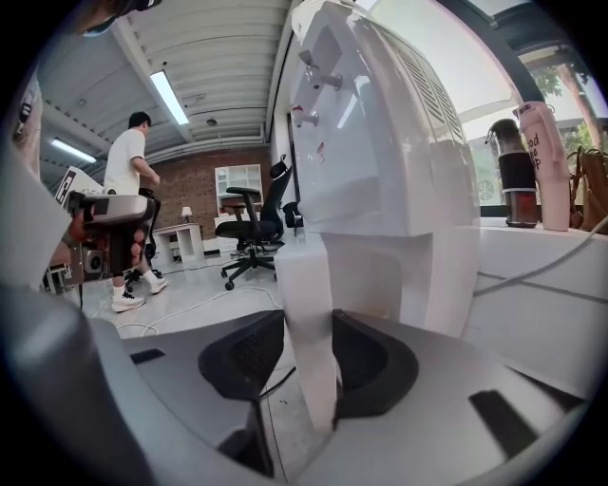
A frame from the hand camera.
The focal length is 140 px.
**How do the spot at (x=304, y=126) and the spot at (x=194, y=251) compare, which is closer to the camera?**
spot at (x=304, y=126)

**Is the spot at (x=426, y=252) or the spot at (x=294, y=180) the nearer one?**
spot at (x=426, y=252)

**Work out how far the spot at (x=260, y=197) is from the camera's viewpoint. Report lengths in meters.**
3.06

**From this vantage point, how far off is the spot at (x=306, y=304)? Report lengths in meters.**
0.09

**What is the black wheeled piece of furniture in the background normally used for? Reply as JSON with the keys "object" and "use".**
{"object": "office chair", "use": "sitting at a desk"}

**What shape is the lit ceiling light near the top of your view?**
A long, thin rectangle

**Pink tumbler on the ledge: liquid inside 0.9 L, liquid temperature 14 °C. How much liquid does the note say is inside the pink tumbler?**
The note says the pink tumbler has 0.9 L of liquid inside.

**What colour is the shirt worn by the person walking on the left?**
The person's shirt is white.

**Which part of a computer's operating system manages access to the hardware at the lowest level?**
The kernel

